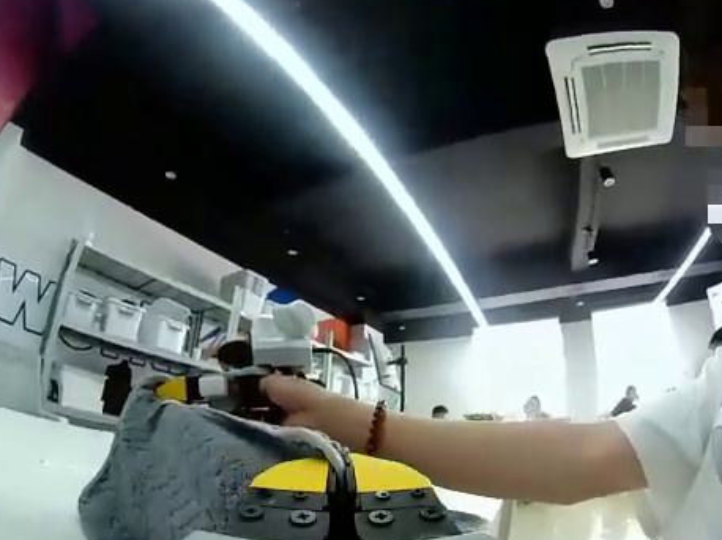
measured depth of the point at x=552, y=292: 4.772 meters
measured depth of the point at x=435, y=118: 2.423 meters
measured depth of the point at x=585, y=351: 4.917 meters
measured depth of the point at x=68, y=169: 2.056 meters
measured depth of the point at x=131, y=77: 1.657 meters
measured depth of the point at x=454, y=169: 2.899 meters
